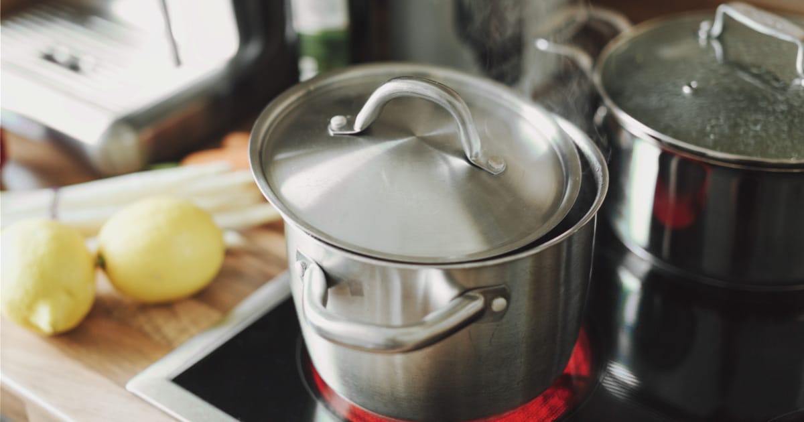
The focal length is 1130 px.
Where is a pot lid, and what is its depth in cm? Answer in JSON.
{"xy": [413, 162], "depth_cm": 65.8}
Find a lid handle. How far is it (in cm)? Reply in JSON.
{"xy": [426, 94], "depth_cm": 62.7}
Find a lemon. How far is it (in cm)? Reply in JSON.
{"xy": [161, 248], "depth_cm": 76.1}
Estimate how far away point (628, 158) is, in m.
0.783
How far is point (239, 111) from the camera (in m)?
0.998
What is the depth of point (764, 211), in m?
0.734
